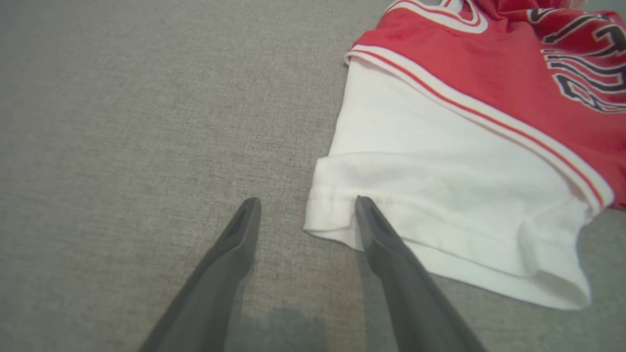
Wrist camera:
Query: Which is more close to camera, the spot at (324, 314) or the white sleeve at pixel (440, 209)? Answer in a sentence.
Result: Looking at the spot at (324, 314) and the white sleeve at pixel (440, 209), the camera sits closer to the spot at (324, 314).
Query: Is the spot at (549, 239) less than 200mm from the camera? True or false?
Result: True.
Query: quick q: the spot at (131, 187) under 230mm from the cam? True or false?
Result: True.
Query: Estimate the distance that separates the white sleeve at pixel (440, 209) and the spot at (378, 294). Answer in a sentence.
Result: A straight line from the white sleeve at pixel (440, 209) to the spot at (378, 294) would be 47mm long.
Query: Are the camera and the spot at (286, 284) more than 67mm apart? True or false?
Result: True.
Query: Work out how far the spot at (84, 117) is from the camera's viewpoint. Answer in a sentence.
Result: Relative to the camera, the spot at (84, 117) sits at a depth of 113mm.
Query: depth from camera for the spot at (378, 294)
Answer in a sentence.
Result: The distance between the camera and the spot at (378, 294) comes out to 91mm.
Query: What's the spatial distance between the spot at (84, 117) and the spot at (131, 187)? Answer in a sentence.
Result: The 3D distance between the spot at (84, 117) and the spot at (131, 187) comes to 51mm.
